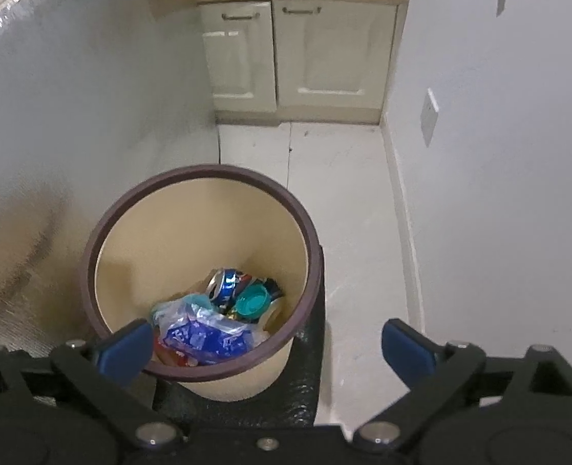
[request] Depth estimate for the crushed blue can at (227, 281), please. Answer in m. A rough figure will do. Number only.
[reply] 0.53
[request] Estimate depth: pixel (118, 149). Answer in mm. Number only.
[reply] 543
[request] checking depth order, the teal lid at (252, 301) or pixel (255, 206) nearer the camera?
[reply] pixel (255, 206)
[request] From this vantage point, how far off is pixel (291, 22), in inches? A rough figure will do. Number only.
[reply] 38
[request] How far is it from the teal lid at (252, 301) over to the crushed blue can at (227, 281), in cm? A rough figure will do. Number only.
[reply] 5
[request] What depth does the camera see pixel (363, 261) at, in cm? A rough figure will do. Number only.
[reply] 97
